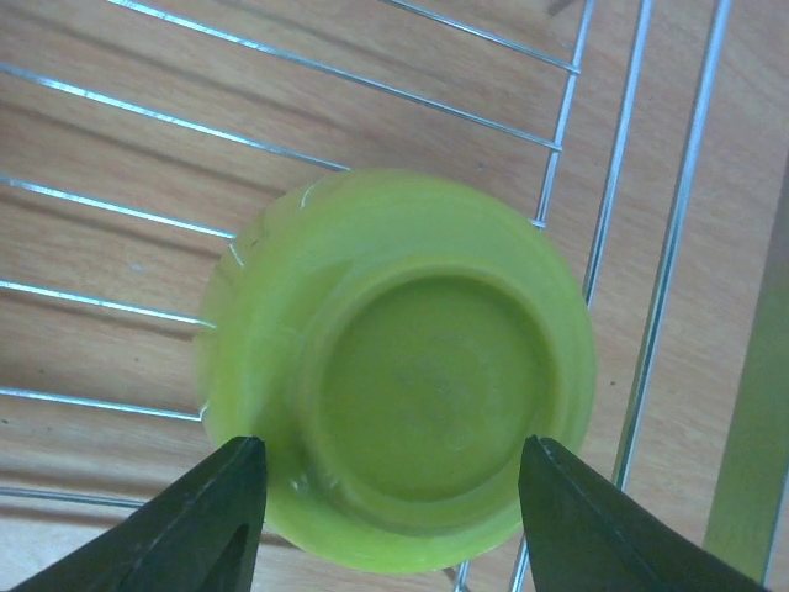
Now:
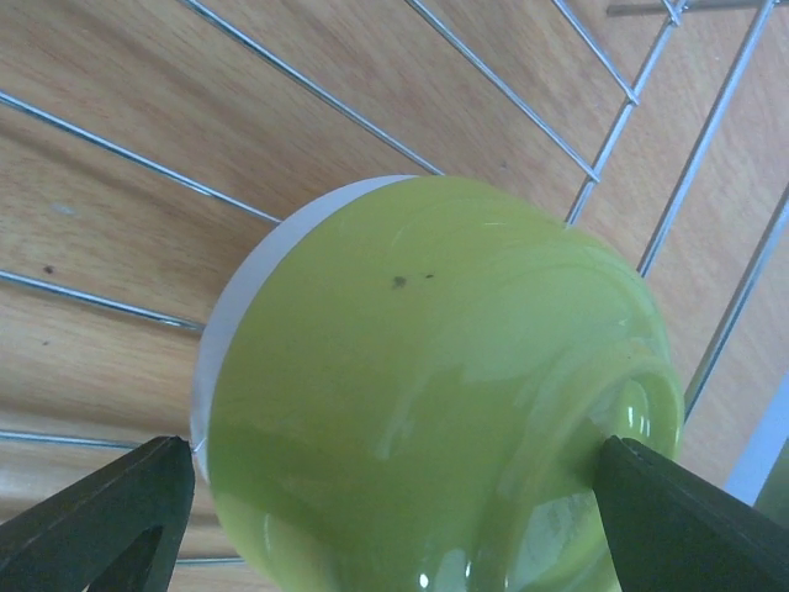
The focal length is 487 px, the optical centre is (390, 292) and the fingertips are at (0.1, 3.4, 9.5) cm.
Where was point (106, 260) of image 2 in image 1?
[166, 297]
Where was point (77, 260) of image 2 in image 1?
[148, 300]
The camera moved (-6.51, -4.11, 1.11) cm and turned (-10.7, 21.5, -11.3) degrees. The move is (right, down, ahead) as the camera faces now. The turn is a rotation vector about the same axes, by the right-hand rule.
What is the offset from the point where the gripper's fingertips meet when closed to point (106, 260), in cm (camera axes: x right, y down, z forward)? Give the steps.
Same point in image 1: (166, 297)
Lens distortion: small
Corrected for the turn = (166, 297) rotated by (10.7, -21.5, 11.3) degrees = (-114, 109)
Shift in x = -114 − 106 = -220 px
Pixels from centre = -114 − 390 = -504 px
Depth = (focal length × move right − pixels from centre × move ahead) ÷ shift = (487 × (-6.51) − (-504) × 1.11) ÷ (-220) = (-3170.37 − (-559.44)) ÷ (-220) = -2610.93 ÷ (-220) = 11.9 cm
Right of the camera = (x − centre x) × depth ÷ focal length = (106 − 390) × 11.9 ÷ 487 = -6.9 cm
Down from the camera = (y − centre y) × depth ÷ focal length = (260 − 292) × 11.9 ÷ 487 = -0.8 cm
From the fingertips = (right, down, depth) − fingertips = (-6.9, -0.8, 11.9) − (0.1, 3.4, 9.5) = (-7.0, -4.2, 2.4) cm
Would closing now pinch that exact spot? no
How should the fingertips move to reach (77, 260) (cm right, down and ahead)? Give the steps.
Same point in image 1: (148, 300)
Lens distortion: small
Corrected for the turn = (148, 300) rotated by (10.7, -21.5, 11.3) degrees = (-146, 106)
Shift in x = -146 − 77 = -223 px
Pixels from centre = -146 − 390 = -536 px
Depth = (focal length × move right − pixels from centre × move ahead) ÷ shift = (487 × (-6.51) − (-536) × 1.11) ÷ (-223) = (-3170.37 − (-594.96)) ÷ (-223) = -2575.41 ÷ (-223) = 11.5 cm
Right of the camera = (x − centre x) × depth ÷ focal length = (77 − 390) × 11.5 ÷ 487 = -7.4 cm
Down from the camera = (y − centre y) × depth ÷ focal length = (260 − 292) × 11.5 ÷ 487 = -0.8 cm
From the fingertips = (right, down, depth) − fingertips = (-7.4, -0.8, 11.5) − (0.1, 3.4, 9.5) = (-7.5, -4.2, 2.0) cm
Would closing now pinch that exact spot? no
